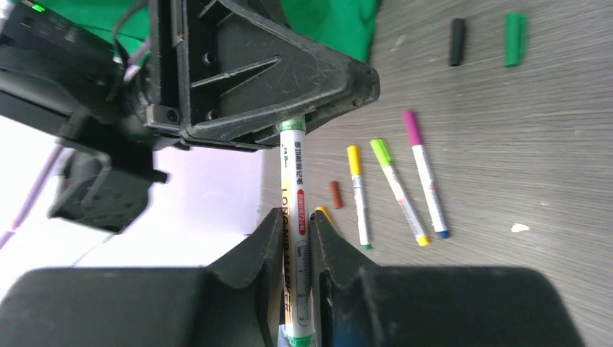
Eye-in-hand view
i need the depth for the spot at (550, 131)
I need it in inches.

9.1

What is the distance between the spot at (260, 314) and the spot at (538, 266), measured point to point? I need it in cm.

26.2

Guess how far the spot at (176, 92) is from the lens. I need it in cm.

14.9

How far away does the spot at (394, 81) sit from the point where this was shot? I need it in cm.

37.5

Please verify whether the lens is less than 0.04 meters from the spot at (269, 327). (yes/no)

No

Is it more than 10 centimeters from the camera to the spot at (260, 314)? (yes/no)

No

